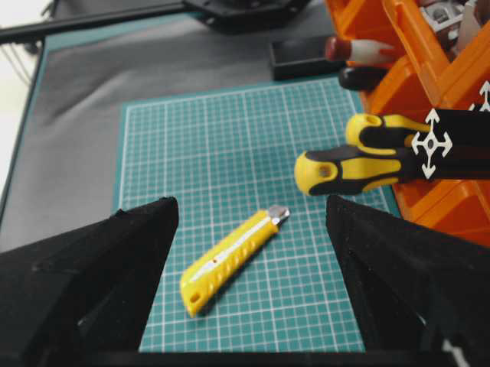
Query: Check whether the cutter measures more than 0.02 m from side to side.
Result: yes
